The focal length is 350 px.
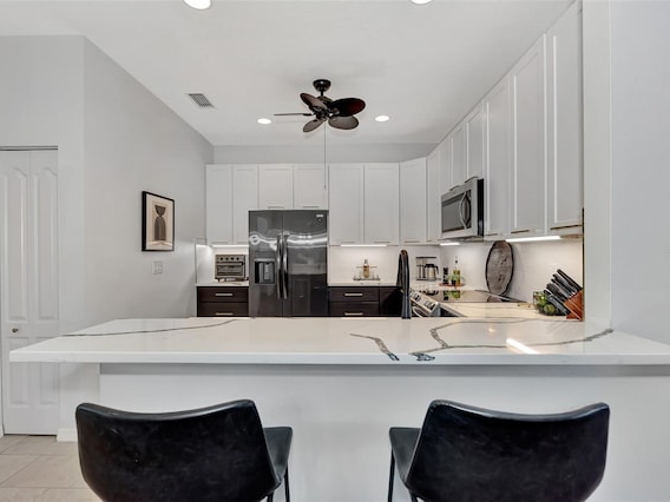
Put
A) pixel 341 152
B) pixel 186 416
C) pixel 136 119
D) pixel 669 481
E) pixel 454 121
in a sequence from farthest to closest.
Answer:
pixel 341 152, pixel 454 121, pixel 136 119, pixel 669 481, pixel 186 416

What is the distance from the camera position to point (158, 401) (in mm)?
1292

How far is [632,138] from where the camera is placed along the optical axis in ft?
4.46

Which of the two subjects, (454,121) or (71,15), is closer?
(71,15)

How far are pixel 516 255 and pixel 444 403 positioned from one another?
103 inches

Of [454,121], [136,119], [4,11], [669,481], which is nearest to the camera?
[669,481]

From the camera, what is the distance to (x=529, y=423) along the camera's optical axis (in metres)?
0.74

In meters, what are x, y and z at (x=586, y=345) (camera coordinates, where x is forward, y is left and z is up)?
(1.14, -0.82, -0.31)

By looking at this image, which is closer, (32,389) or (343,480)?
(343,480)

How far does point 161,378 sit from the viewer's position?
4.23 ft

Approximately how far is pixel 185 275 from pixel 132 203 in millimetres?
1265

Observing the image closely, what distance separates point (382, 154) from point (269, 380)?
3928 mm

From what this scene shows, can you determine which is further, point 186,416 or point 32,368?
point 32,368

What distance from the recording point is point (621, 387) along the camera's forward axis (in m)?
1.24

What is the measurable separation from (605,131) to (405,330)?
3.67 ft

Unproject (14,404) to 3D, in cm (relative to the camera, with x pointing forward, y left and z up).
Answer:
(239, 222, -107)

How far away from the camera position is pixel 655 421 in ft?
4.12

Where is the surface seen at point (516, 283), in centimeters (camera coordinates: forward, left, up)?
(301, -156, -28)

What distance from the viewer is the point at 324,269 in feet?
13.2

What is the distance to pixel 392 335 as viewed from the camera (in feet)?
4.23

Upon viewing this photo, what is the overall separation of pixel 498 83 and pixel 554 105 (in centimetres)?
106

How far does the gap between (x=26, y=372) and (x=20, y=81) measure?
1.98 metres

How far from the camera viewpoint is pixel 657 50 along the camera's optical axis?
1.35 metres
